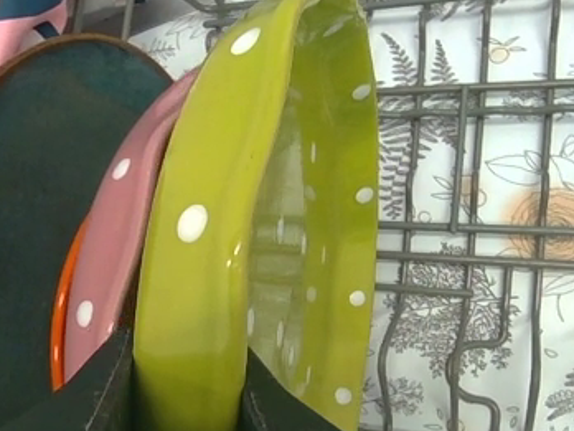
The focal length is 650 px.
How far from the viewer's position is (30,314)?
0.212m

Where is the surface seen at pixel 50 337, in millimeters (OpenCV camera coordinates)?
(-81, 42, 210)

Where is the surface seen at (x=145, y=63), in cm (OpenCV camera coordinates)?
(-5.5, -5.9, 25.3)

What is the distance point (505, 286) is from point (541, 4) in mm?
137

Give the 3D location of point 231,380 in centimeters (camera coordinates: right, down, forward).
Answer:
(-1.0, 2.8, 11.0)

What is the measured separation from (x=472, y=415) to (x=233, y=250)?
9.09 inches

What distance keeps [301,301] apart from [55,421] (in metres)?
0.157

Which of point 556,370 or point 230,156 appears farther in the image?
point 556,370

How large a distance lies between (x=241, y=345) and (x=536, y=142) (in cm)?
25.1

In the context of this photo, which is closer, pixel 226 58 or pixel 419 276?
pixel 226 58

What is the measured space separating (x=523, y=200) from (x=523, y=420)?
3.91 inches

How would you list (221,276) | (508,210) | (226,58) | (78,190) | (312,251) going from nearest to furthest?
(221,276) → (226,58) → (78,190) → (312,251) → (508,210)

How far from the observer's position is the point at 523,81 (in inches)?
12.94

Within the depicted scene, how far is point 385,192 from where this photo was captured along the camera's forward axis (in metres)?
0.338

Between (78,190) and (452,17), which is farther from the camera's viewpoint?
(452,17)

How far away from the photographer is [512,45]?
0.338 meters

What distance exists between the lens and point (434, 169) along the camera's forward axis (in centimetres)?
33.4

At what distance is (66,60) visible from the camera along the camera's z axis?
0.689 feet

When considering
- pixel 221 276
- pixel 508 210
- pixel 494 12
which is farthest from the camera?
pixel 494 12

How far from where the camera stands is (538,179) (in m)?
0.320

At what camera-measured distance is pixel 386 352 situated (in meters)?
0.320

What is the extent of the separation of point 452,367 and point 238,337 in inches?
8.74

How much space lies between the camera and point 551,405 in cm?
29.6
